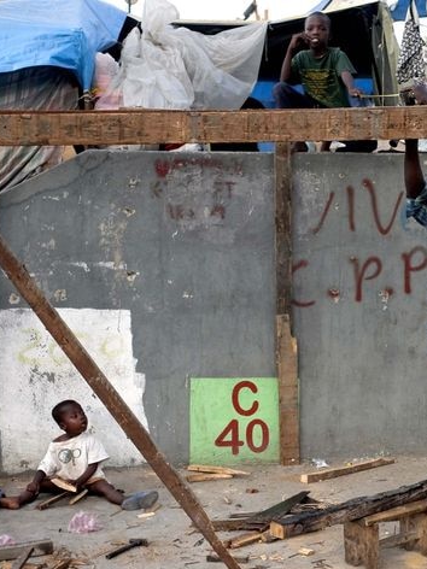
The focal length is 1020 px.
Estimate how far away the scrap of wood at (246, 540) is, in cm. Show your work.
Edges: (225, 545), (263, 534)
Real size ≈ 19.9 cm
Apparent size = √((263 − 225)² + (545 − 534)²) = 40 px
Depth = focal length × real size ÷ apparent size = 1020 × 19.9 ÷ 40 = 507.4 cm
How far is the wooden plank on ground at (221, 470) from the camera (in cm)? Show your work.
Edges: (186, 467), (249, 472)
Real size ≈ 39.7 cm
Apparent size = √((249 − 186)² + (472 − 467)²) = 63 px
Depth = focal length × real size ÷ apparent size = 1020 × 39.7 ÷ 63 = 642.8 cm
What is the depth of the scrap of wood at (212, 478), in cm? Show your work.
Edges: (186, 479), (232, 475)
Real size ≈ 28.4 cm
Apparent size = √((232 − 186)² + (479 − 475)²) = 46 px
Depth = focal length × real size ÷ apparent size = 1020 × 28.4 ÷ 46 = 629.7 cm
